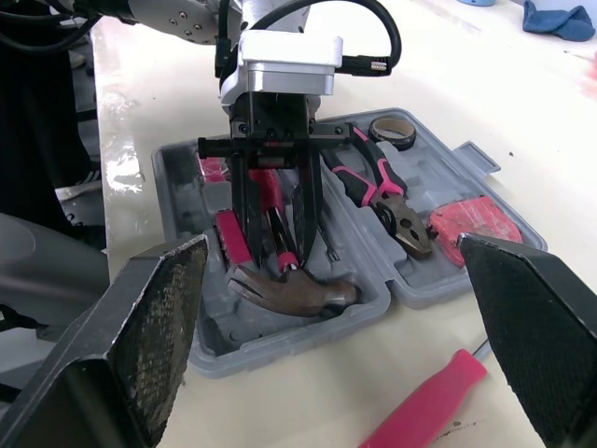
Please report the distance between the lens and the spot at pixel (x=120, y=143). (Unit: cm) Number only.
34.5
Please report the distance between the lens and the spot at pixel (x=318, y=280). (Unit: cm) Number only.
22.7
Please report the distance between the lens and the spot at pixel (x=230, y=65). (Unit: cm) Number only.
22.5
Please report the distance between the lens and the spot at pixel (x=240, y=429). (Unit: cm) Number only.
18.1
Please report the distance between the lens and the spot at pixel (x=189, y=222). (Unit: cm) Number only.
25.7
